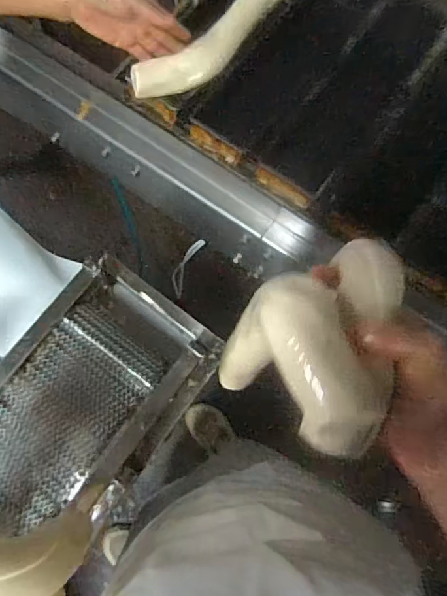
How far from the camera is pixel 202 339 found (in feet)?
2.49

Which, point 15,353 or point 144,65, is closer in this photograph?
point 144,65

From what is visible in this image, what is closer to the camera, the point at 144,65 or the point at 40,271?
the point at 144,65

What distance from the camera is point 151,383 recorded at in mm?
634

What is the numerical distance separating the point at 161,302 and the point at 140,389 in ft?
0.60

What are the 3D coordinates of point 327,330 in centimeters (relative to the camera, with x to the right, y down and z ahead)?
(6.1, 1.8, 30.0)

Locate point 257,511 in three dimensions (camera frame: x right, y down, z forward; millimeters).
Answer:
(25, 186, 436)

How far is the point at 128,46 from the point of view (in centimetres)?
58.7

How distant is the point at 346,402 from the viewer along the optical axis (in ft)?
0.94

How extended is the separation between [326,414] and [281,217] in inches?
15.36

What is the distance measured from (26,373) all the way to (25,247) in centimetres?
25.4

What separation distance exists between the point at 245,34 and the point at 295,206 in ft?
0.83

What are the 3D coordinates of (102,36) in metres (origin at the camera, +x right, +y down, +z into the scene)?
(-0.157, -0.336, 0.563)

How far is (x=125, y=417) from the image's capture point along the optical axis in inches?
24.50

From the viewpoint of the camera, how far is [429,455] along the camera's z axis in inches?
13.88

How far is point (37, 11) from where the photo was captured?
537 mm

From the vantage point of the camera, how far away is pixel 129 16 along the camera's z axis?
0.53 meters

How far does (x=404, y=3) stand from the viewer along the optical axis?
694 mm

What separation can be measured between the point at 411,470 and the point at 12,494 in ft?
1.54

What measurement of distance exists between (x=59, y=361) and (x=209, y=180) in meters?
0.33

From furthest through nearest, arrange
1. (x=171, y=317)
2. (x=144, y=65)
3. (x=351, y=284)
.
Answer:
1. (x=171, y=317)
2. (x=144, y=65)
3. (x=351, y=284)

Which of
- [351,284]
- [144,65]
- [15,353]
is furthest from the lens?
[15,353]
